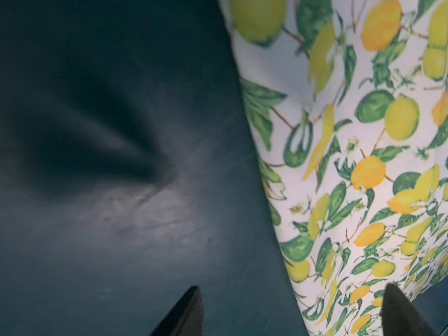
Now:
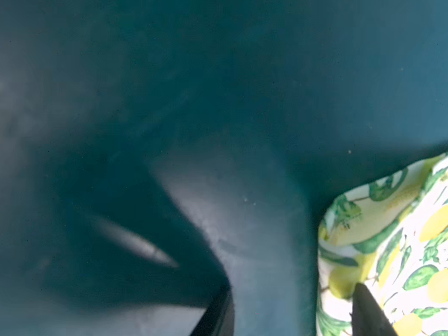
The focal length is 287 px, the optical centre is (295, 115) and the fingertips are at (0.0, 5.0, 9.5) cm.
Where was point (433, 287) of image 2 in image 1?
[391, 121]
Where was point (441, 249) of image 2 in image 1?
[393, 69]
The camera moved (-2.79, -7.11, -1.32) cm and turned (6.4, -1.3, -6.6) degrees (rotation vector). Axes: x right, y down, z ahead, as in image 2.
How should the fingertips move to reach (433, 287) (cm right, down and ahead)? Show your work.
Same point in image 1: (391, 121)
Lens distortion: small, but non-square pixels can throw off triangulation
Depth by eye ~ 15.6 cm
Right of the camera ~ 7.6 cm
Down from the camera ~ 8.7 cm
Offset = (right, down, depth) - fingertips = (7.6, 8.7, 15.6) - (0.0, 5.0, 9.5) = (7.6, 3.7, 6.1) cm
Between the fingers? no
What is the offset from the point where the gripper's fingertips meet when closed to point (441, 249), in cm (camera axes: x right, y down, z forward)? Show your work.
Same point in image 1: (393, 69)
Lens distortion: small
Without the rotation = (393, 69) rotated by (-6.4, 1.3, 6.6) degrees = (402, 113)
Shift in y = 113 - 249 = -136 px
Pixels from centre = 113 - 115 = -2 px
Depth = (focal length * move down - pixels from centre * move ahead) / shift = (287 * (-7.11) - (-2) * (-1.32)) / (-136) = (-2040.57 - 2.64) / (-136) = -2043.21 / (-136) = 15.0 cm
Right of the camera ~ 7.7 cm
Down from the camera ~ 6.5 cm
Offset = (right, down, depth) - fingertips = (7.7, 6.5, 15.0) - (0.0, 5.0, 9.5) = (7.7, 1.5, 5.5) cm
Between the fingers? no
